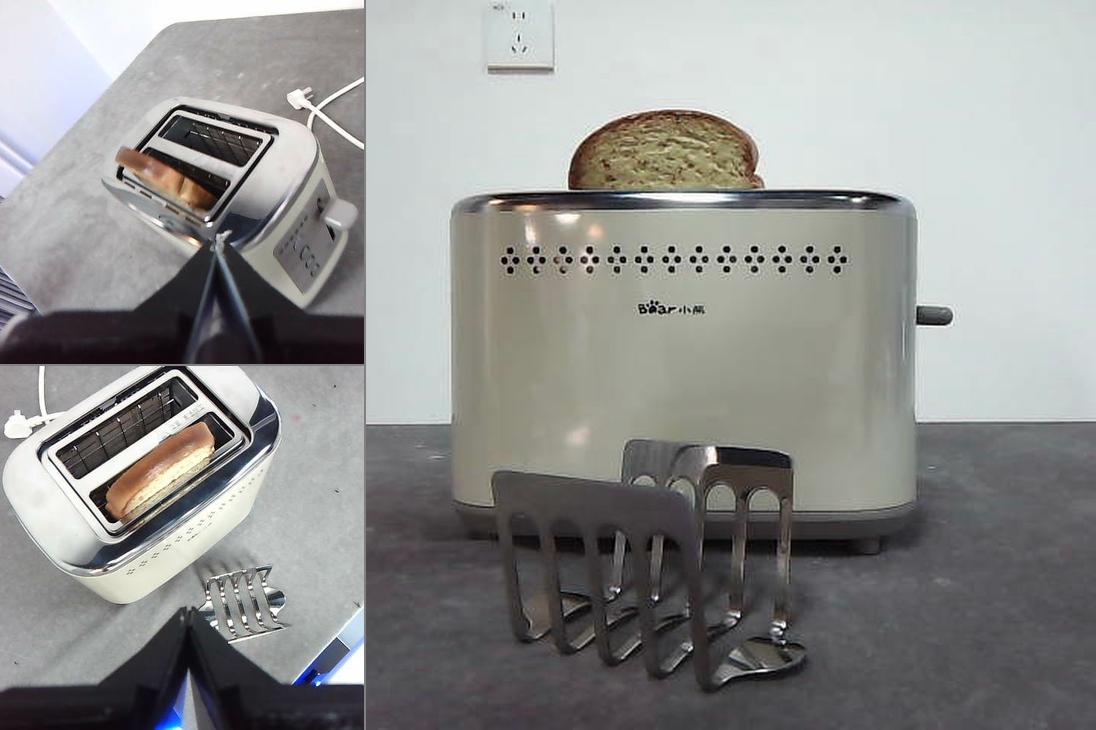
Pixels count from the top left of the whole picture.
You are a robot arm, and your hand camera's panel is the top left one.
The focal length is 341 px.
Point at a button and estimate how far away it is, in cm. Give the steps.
Location: (338, 214)
Endpoints: (332, 228), (346, 201)
Span in pixels = sqrt((346 - 332)**2 + (228 - 201)**2) = 30 px
True span ~ 2.7 cm
Depth = focal length * true span / span in pixels = 341 * 2.7 / 30 = 30.7 cm
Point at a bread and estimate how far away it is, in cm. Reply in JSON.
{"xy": [171, 178], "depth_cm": 29.5}
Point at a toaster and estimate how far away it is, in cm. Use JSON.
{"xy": [276, 183], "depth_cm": 28.4}
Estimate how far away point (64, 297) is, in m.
0.564
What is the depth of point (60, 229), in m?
0.675
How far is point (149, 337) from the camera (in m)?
0.053
